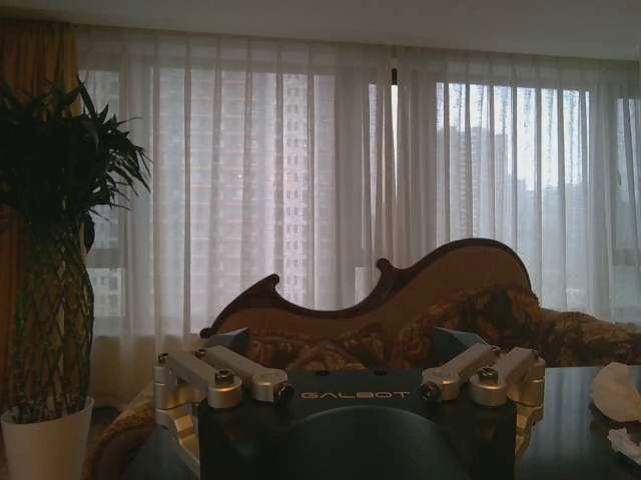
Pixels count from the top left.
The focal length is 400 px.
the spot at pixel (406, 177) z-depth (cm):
269.0
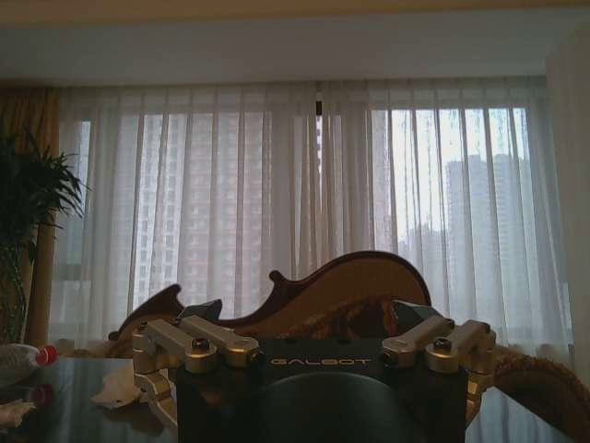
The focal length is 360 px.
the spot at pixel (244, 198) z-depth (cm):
264.8
